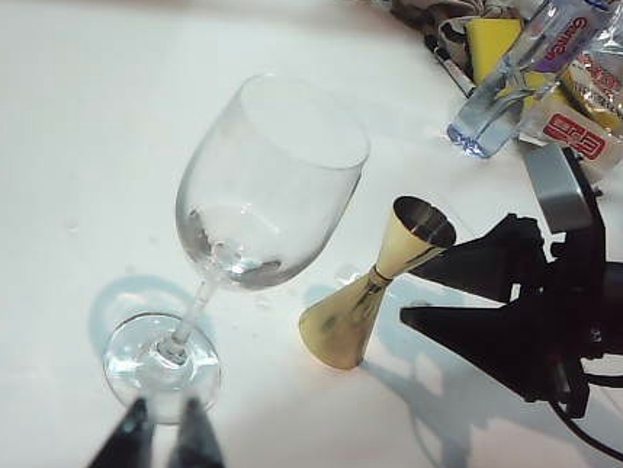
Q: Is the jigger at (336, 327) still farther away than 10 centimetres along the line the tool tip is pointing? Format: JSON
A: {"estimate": true}
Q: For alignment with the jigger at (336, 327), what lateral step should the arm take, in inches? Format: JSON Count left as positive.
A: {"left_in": -3.1}
